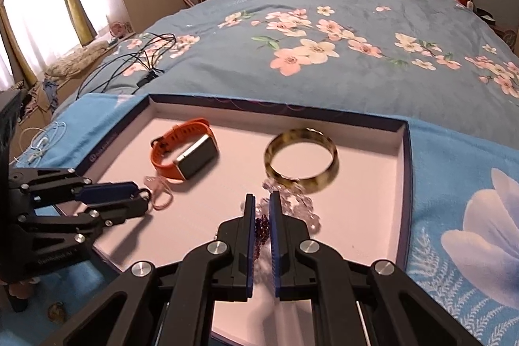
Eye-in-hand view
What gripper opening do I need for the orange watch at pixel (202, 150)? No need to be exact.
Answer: 6 cm
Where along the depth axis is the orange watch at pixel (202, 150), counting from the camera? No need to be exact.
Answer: 21 cm
